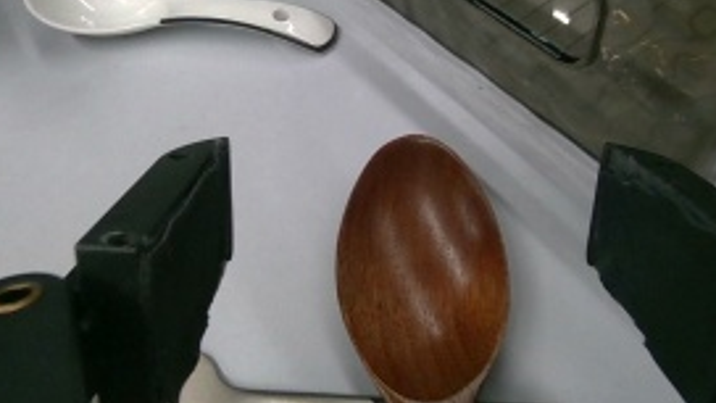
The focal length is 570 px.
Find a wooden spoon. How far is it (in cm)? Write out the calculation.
Position in the image: (425, 275)
Endpoints: (338, 292), (509, 292)
Size in the image = 509 − 338 = 171 px
True size ≈ 4.1 cm
Depth = focal length × true size / size in the image = 570 × 4.1 / 171 = 13.7 cm
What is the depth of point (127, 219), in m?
0.069
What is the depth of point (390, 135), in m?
0.183
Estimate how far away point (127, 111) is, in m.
0.212
